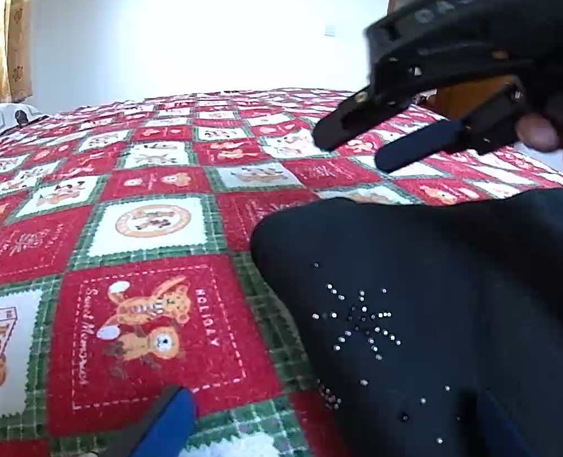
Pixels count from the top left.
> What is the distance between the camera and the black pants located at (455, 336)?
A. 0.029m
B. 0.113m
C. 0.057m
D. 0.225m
B
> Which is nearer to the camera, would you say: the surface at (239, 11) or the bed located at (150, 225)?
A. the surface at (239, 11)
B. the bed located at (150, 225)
B
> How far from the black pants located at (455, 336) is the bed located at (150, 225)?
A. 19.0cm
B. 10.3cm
A
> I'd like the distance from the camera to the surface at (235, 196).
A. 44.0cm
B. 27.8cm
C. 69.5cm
B
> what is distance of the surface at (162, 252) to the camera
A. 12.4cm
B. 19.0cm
B
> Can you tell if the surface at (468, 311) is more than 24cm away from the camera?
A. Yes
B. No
B
